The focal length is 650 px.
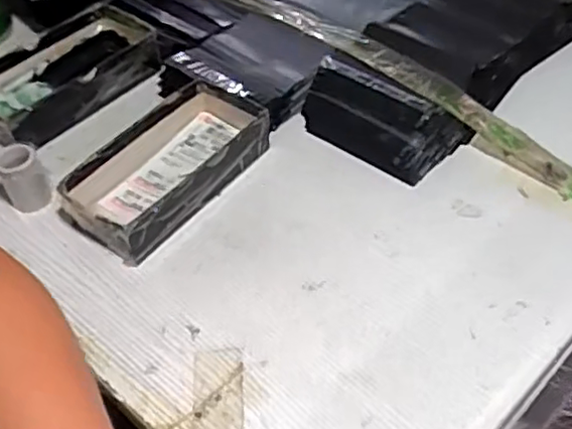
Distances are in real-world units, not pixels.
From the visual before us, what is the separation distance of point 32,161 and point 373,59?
1.346ft

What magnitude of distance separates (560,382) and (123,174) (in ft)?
1.544

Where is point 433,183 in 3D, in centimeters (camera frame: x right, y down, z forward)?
(15.7, -3.3, 69.0)

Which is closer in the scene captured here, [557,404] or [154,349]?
[557,404]

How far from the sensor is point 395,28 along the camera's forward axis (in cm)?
82.9

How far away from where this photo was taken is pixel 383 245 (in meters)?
0.635

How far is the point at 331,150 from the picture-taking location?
737mm

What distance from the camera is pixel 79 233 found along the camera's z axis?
0.657 m

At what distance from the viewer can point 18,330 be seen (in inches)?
13.79

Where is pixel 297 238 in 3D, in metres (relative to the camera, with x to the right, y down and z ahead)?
(0.012, 0.024, 0.649)

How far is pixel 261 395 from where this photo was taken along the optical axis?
53.6cm

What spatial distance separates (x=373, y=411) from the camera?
20.69 inches

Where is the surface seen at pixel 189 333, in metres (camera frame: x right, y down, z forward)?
(-0.086, 0.107, 0.580)

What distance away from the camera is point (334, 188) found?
2.284 feet

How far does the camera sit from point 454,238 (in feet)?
2.091

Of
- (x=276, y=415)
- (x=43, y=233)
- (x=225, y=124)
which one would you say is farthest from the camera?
(x=225, y=124)

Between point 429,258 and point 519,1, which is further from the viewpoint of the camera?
point 519,1

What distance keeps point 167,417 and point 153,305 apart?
0.112 meters

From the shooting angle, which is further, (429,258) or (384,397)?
(429,258)

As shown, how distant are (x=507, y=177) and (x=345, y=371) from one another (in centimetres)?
29.4

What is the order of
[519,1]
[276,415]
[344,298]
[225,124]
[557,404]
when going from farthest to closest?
1. [519,1]
2. [225,124]
3. [344,298]
4. [276,415]
5. [557,404]

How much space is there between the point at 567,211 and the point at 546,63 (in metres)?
0.257

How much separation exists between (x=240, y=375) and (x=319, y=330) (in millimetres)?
82
